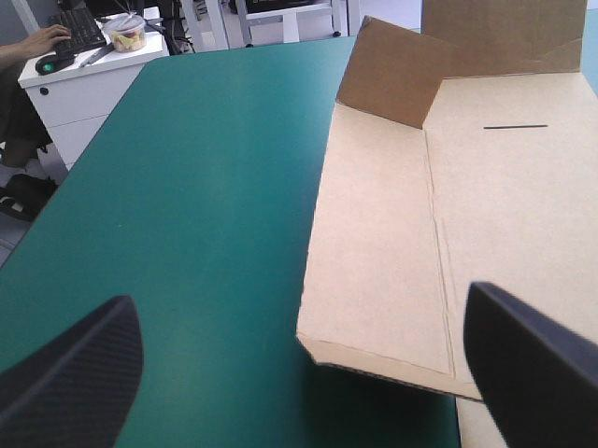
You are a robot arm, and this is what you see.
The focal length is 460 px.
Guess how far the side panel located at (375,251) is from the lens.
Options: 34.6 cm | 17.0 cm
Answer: 34.6 cm
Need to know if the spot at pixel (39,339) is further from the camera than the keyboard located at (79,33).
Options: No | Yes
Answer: No
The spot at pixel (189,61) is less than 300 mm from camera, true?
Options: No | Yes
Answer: No
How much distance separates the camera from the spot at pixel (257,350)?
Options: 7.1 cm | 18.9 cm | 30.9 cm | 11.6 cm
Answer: 30.9 cm
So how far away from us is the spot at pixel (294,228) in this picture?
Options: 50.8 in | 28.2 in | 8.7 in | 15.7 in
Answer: 15.7 in
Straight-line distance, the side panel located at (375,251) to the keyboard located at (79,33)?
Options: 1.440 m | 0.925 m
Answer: 1.440 m
